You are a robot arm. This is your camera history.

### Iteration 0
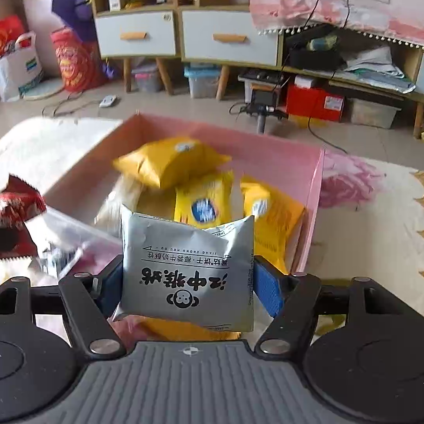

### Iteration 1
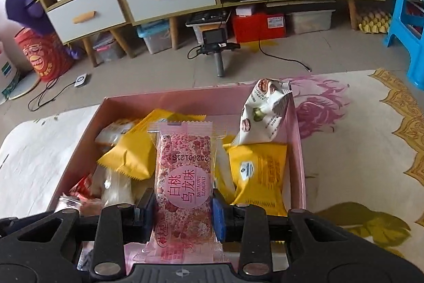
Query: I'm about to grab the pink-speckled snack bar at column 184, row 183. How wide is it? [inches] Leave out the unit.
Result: 1.1
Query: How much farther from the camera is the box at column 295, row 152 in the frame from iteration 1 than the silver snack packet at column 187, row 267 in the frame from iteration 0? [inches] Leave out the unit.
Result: 4.2
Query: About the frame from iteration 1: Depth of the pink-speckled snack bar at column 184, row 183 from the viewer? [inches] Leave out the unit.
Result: 5.0
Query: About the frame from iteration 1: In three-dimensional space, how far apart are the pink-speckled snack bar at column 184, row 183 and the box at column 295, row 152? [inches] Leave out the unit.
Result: 5.8
